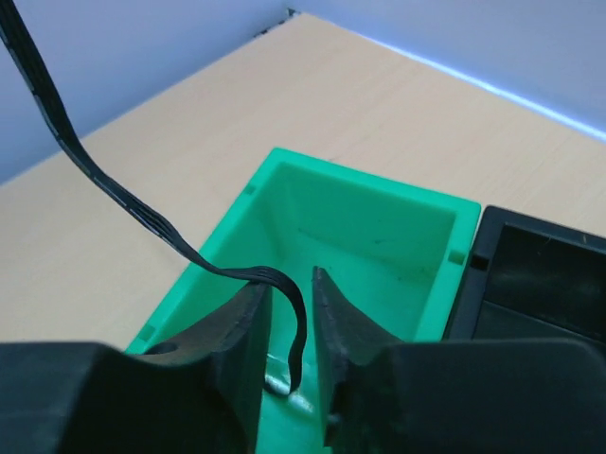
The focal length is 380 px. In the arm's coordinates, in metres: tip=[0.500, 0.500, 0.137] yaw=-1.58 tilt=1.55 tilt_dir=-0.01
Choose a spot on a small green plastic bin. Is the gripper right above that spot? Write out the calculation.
Small green plastic bin: pixel (392, 240)
Spot straight below the gripper: (314, 362)
Offset right in the image ≈ 0.052 m
Offset up in the image ≈ 0.057 m
Image right, in the arm's axes = (cos(yaw), sin(yaw)) = (cos(-1.58), sin(-1.58)) = (-0.009, -1.000)
Image up, in the arm's axes = (-sin(yaw), cos(yaw)) = (1.000, -0.009)
Move = offset right · image right + offset up · image up = 0.052 · (-0.009, -1.000) + 0.057 · (1.000, -0.009) = (0.057, -0.053) m
New position = tip + move = (0.500, 0.500) + (0.057, -0.053) = (0.557, 0.447) m
Length of the move = √(0.057² + (-0.053)²) = 0.078 m
Lined up (within 0.02 m)? 0.078 ≥ 0.02, so no
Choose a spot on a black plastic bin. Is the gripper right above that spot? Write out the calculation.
Black plastic bin: pixel (533, 283)
Spot straight below the gripper: (314, 362)
Offset right in the image ≈ 0.120 m
Offset up in the image ≈ 0.021 m
Image right, in the arm's axes = (cos(yaw), sin(yaw)) = (cos(-1.58), sin(-1.58)) = (-0.009, -1.000)
Image up, in the arm's axes = (-sin(yaw), cos(yaw)) = (1.000, -0.009)
Move = offset right · image right + offset up · image up = 0.120 · (-0.009, -1.000) + 0.021 · (1.000, -0.009) = (0.020, -0.120) m
New position = tip + move = (0.500, 0.500) + (0.020, -0.120) = (0.520, 0.380) m
Length of the move = √(0.020² + (-0.120)²) = 0.122 m
Lined up (within 0.02 m)? 0.122 ≥ 0.02, so no
